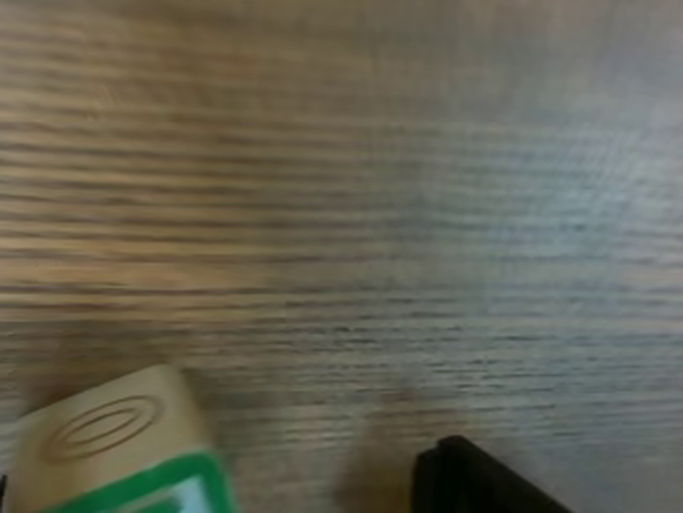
Operator: In this photo, does the spot at pixel (297, 377) lie less than 9.6 centimeters from the point the shot was taken from? (yes/no)
Robot: no
Operator: The spot at pixel (120, 312) and the spot at pixel (66, 76): distance?
Robot: about 4.1 centimeters
Operator: Guess how far the spot at pixel (120, 312) is from the lens.
Robot: about 11.6 centimeters
Operator: need distance the spot at pixel (30, 53) to the spot at pixel (465, 76)
Robot: about 7.9 centimeters
Operator: What depth would a depth sensor at the camera report for the spot at pixel (200, 59)?
Robot: about 11.2 centimeters
Operator: what is distance of the spot at pixel (465, 76) to the camera
Robot: about 13.3 centimeters
Operator: Checking: how far is the spot at pixel (30, 53) from my camera right now?
Robot: about 10.0 centimeters
